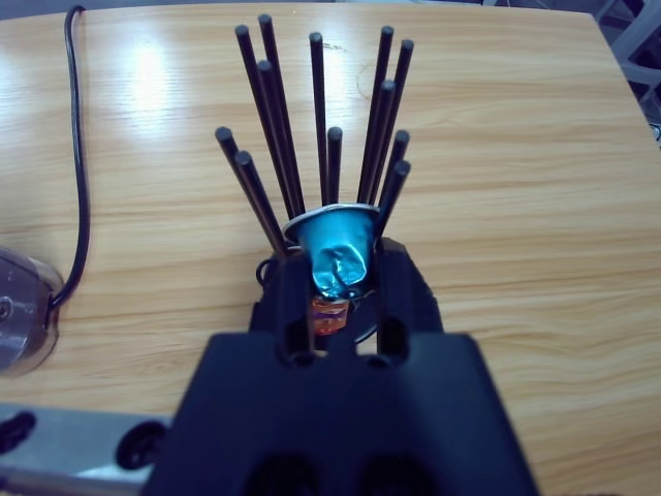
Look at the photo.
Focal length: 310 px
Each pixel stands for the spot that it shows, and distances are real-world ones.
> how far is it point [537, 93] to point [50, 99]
About 52.1 cm
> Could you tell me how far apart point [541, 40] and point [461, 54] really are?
About 11.7 cm
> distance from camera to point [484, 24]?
About 37.4 cm
